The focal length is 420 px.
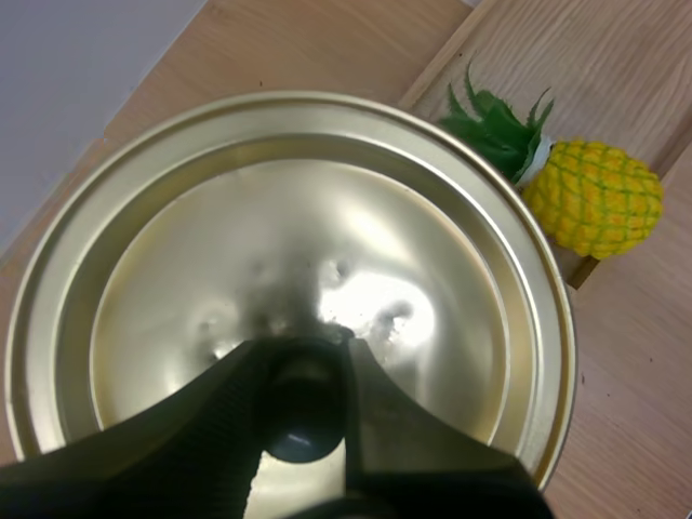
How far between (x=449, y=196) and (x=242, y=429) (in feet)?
0.301

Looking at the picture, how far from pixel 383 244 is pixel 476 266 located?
3.2 centimetres

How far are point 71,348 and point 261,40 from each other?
0.757 ft

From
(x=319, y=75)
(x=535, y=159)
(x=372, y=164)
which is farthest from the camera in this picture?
(x=319, y=75)

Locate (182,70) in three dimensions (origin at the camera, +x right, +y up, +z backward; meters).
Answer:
(-0.114, 0.125, -0.278)

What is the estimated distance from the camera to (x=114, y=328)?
13.6 centimetres

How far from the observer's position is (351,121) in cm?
13.0

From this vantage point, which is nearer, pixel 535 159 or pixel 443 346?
pixel 443 346

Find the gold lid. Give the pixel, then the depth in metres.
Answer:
(325, 238), 0.140 metres

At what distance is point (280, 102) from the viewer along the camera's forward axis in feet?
0.422

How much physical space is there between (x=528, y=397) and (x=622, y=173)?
136 millimetres

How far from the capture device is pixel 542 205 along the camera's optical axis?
0.225m

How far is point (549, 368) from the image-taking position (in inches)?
5.35

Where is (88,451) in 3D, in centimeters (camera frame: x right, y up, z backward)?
(-4.0, -2.9, -6.3)

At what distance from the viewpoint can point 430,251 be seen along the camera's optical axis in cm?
14.1

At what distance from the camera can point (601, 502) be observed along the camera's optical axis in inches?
10.35

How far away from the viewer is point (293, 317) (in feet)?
0.456
